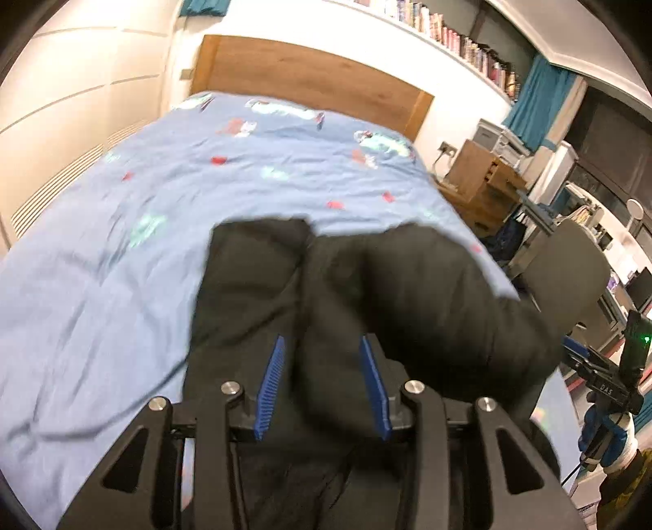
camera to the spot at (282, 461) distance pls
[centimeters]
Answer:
The estimated depth of the spot at (282, 461) from the camera is 16.9 cm.
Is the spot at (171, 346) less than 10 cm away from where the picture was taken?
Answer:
No.
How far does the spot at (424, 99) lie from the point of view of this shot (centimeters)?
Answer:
Measured from the camera, the spot at (424, 99) is 130.0 cm away.
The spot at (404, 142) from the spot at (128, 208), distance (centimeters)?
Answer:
A straight line from the spot at (404, 142) to the spot at (128, 208) would be 139.8 cm long.
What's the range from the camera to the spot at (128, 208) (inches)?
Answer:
The depth of the spot at (128, 208) is 13.9 in.
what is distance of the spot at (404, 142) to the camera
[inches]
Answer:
The distance between the lens and the spot at (404, 142) is 49.7 in.
